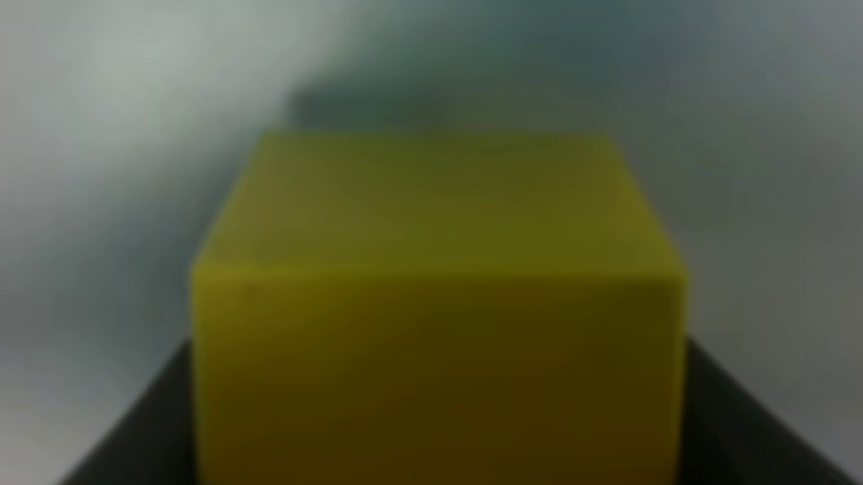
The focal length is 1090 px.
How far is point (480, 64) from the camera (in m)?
0.140
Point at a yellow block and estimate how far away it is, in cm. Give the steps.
Location: (440, 316)
Edges: (195, 337), (683, 337)
Size in the image = 683 - 195 = 488 px
Physical size ≈ 4.3 cm
Distance = focal length · physical size / size in the image = 1090 · 4.3 / 488 = 9.6 cm
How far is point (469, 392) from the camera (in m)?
0.097
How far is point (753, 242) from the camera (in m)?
0.142
